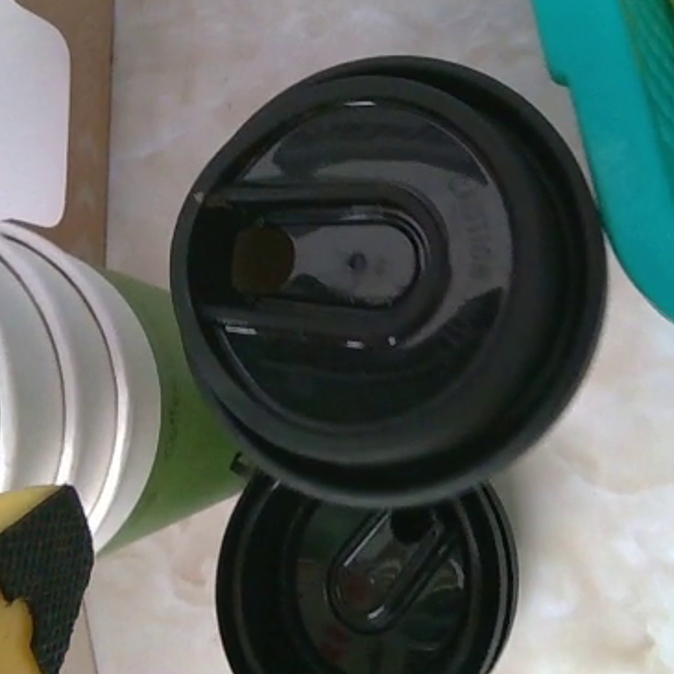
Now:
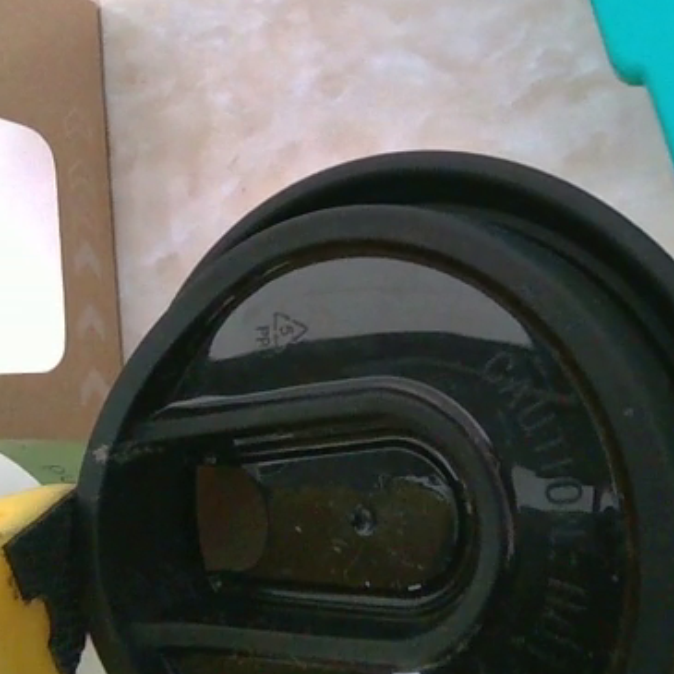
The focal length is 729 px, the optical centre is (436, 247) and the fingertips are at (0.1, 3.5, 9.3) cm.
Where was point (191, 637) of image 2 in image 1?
[235, 317]
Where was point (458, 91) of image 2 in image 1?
[418, 45]
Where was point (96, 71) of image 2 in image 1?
out of view
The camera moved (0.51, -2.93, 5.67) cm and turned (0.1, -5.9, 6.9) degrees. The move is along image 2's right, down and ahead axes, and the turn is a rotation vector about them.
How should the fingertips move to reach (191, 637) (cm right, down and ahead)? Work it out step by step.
In image 1: (235, 317)
Lens distortion: small
With the camera's turn undone = (235, 317) rotated by (-0.1, 5.9, -6.9) degrees = (323, 335)
Disparity in y = 335 - 637 = -302 px
Pixels from centre = 335 - 247 = 88 px
Depth = (focal length * move down - pixels from centre * move ahead) / disparity = (729 * (-2.93) - 88 * 5.67) / (-302) = (-2135.97 - 498.96) / (-302) = -2634.93 / (-302) = 8.7 cm
Right of the camera = (x - centre x) * depth / focal length = (191 - 436) * 8.7 / 729 = -2.9 cm
Down from the camera = (y - centre y) * depth / focal length = (637 - 247) * 8.7 / 729 = 4.7 cm
From the fingertips = (right, down, depth) - fingertips = (-2.9, 4.7, 8.7) - (0.1, 3.5, 9.3) = (-3.0, 1.2, -0.6) cm
Between the fingers? maybe
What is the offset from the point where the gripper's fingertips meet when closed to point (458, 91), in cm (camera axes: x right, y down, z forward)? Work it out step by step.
In image 1: (418, 45)
Lens distortion: small
With the camera's turn undone = (418, 45) rotated by (-0.1, 5.9, -6.9) degrees = (469, 45)
Disparity in y = 45 - 91 = -46 px
Pixels from centre = 45 - 247 = -202 px
Depth = (focal length * move down - pixels from centre * move ahead) / disparity = (729 * (-2.93) - (-202) * 5.67) / (-46) = (-2135.97 - (-1145.34)) / (-46) = -990.63 / (-46) = 21.5 cm
Right of the camera = (x - centre x) * depth / focal length = (458 - 436) * 21.5 / 729 = 0.6 cm
Down from the camera = (y - centre y) * depth / focal length = (91 - 247) * 21.5 / 729 = -4.6 cm
From the fingertips = (right, down, depth) - fingertips = (0.6, -4.6, 21.5) - (0.1, 3.5, 9.3) = (0.5, -8.1, 12.2) cm
Between the fingers? no
